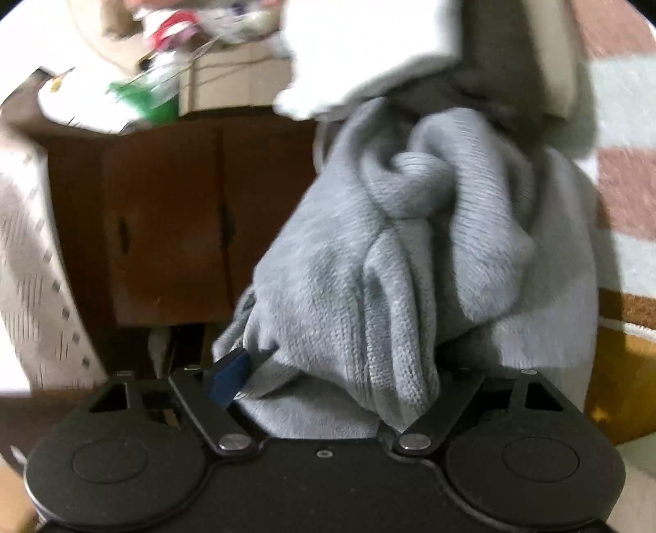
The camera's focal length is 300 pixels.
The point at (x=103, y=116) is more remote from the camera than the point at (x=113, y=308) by 10 centimetres.
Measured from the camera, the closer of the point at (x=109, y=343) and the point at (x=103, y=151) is the point at (x=103, y=151).
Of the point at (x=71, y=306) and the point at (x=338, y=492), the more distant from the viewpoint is the point at (x=71, y=306).
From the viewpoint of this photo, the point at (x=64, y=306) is 38 centimetres away.
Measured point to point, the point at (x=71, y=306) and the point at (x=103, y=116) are 55 centimetres apart.
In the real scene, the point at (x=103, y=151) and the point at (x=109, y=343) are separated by 35 centimetres, point to point.
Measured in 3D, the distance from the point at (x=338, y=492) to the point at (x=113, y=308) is 57 centimetres.
